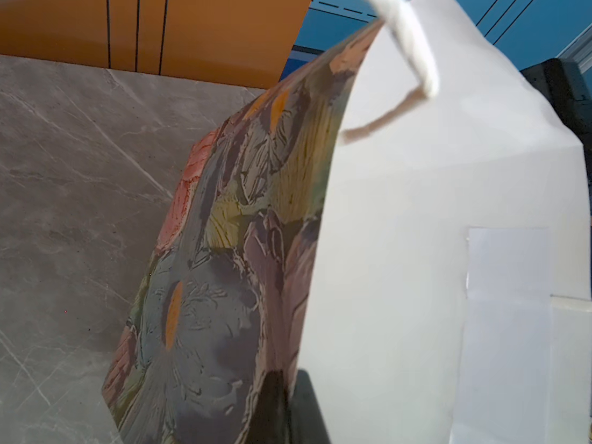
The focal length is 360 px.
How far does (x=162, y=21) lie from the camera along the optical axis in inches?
19.31

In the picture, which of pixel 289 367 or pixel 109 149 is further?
pixel 109 149

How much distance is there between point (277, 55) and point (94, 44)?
0.274 m

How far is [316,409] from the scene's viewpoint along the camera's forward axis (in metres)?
0.083

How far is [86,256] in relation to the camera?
0.393 meters

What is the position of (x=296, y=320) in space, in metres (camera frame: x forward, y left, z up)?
(0.089, 0.000, -0.022)

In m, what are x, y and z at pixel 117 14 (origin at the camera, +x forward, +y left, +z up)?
(0.468, 0.246, 0.267)

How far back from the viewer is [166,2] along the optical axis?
468 millimetres

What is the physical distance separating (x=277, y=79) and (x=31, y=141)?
1.251 feet

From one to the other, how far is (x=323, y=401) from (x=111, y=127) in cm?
42.9

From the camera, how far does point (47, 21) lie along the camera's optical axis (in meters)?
0.452

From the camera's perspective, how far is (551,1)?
0.618 metres

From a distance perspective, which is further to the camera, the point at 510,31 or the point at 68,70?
the point at 510,31

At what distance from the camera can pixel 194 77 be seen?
1.916 ft

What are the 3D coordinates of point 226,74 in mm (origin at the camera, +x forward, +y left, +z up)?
(593, 120, 236)

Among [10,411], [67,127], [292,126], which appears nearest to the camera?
[292,126]

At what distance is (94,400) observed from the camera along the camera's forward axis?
345 mm

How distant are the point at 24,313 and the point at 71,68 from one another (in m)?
0.322

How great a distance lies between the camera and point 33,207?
1.291 ft

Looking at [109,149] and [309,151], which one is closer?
[309,151]

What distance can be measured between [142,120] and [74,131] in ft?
0.281

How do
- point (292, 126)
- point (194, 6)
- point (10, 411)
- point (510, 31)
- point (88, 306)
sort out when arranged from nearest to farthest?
1. point (292, 126)
2. point (10, 411)
3. point (88, 306)
4. point (194, 6)
5. point (510, 31)

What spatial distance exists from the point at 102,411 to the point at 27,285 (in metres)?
0.138
